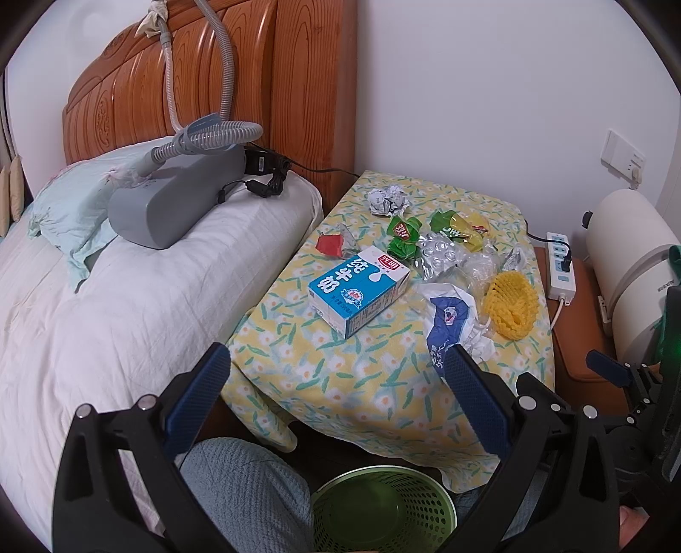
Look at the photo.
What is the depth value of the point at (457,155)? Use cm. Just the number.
50.9
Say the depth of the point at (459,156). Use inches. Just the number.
20.1
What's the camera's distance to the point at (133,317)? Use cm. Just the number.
22.6
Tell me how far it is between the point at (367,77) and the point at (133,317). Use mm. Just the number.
612
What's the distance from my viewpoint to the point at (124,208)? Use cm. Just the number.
27.5
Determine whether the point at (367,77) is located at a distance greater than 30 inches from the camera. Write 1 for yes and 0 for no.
0
